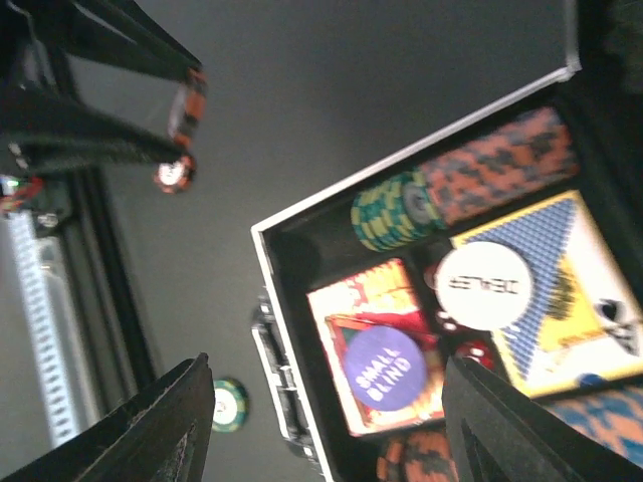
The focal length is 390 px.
From the point of view of a person staring straight into this camera, is the white dealer button at (484, 284) toward their right or left?

Left

Suppose the picture is drawn on a screen starting at its top row. Which shows up first, the white dealer button at (484, 284) or the purple small-blind chip at (389, 367)?

The white dealer button

